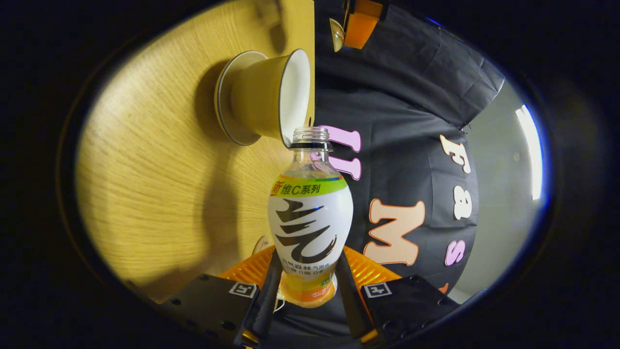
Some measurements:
the spot at (315, 202) vs the spot at (366, 208) farther	the spot at (366, 208)
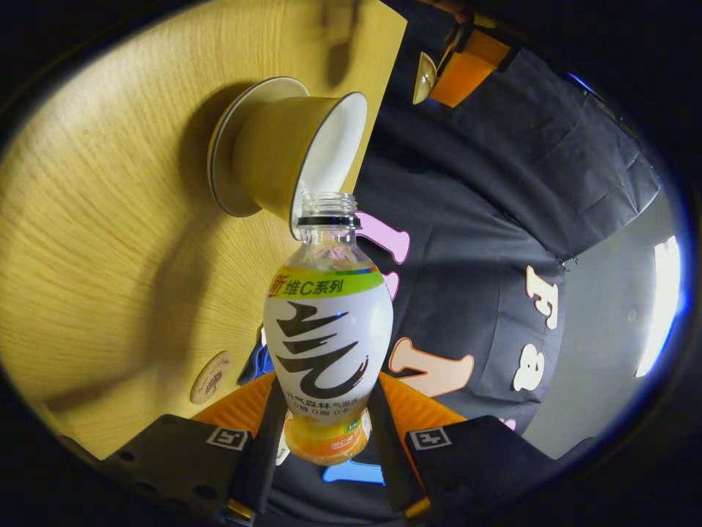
the spot at (453, 316) vs the spot at (304, 297) farther	the spot at (453, 316)
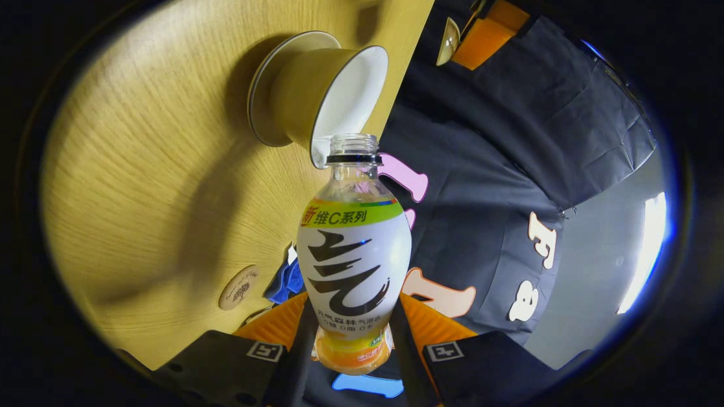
the spot at (410, 326) vs the spot at (528, 222) farther	the spot at (528, 222)
